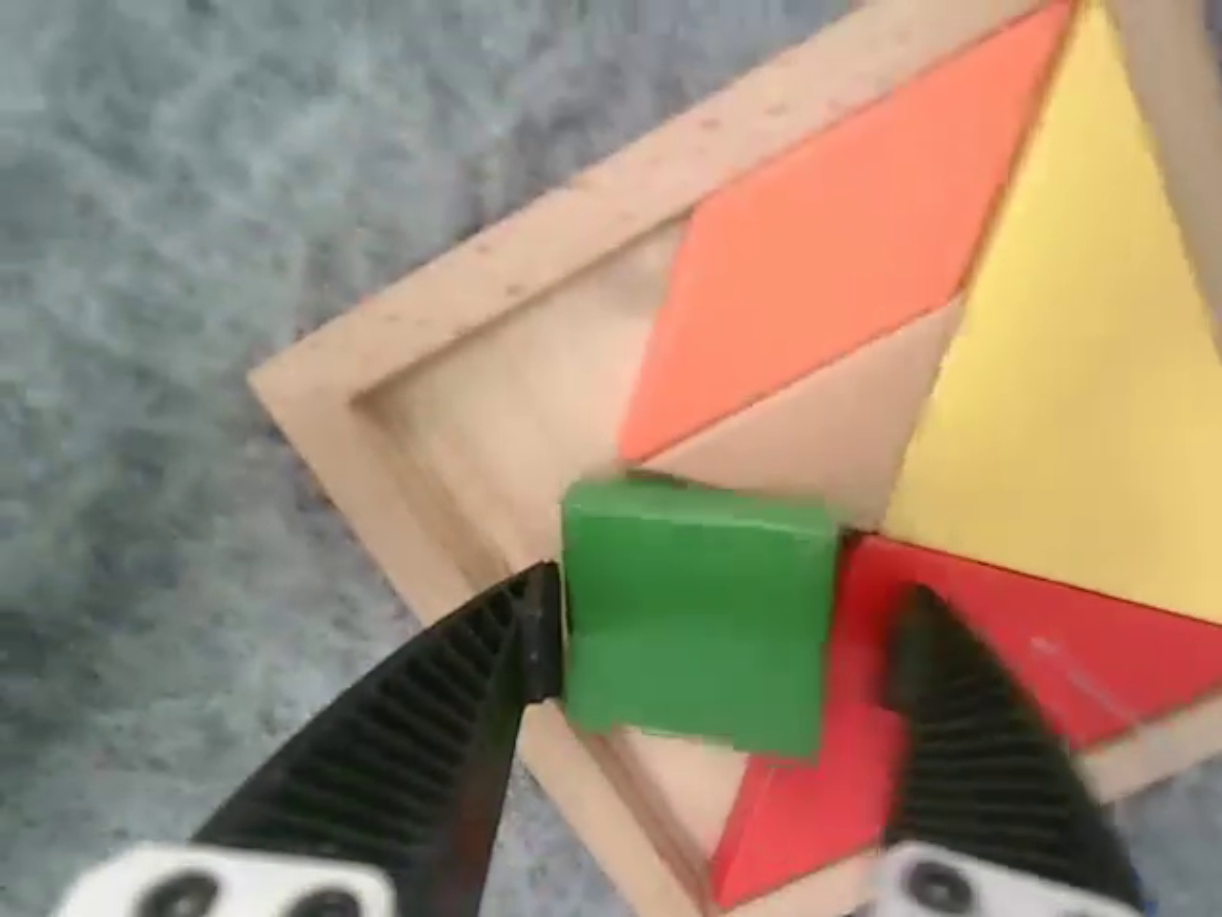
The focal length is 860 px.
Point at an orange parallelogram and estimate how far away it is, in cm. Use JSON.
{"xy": [841, 251], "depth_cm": 11.0}
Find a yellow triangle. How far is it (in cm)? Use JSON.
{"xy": [1070, 383], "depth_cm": 11.5}
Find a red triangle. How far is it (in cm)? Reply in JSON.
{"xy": [1012, 619], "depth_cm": 12.7}
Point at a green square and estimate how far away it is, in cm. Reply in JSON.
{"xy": [697, 612], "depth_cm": 11.8}
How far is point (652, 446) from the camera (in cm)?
12.0
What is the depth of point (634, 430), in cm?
12.0
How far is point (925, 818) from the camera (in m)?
0.082
